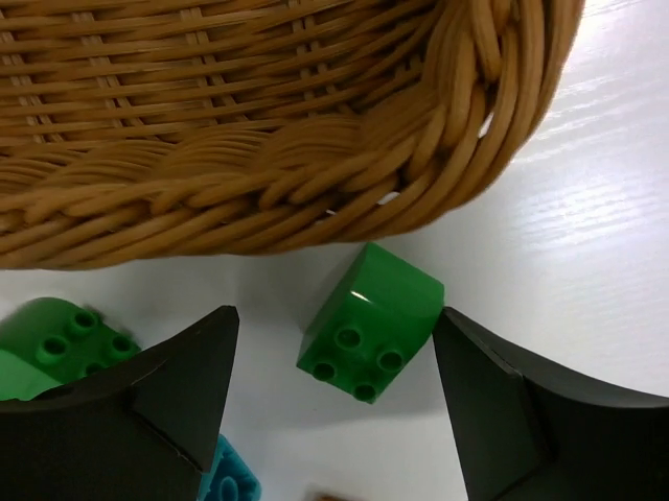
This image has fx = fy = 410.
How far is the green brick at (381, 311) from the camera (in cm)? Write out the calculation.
Physical size ≈ 4.6 cm
Edges: (333, 384), (412, 266)
Size in pixels = sqrt((412 - 333)^2 + (384 - 266)^2) = 142 px
Distance from the camera = focal length * physical size / size in pixels = 410 * 4.6 / 142 = 13.3 cm
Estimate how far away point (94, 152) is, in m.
0.118
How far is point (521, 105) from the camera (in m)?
0.062
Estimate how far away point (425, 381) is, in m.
0.163
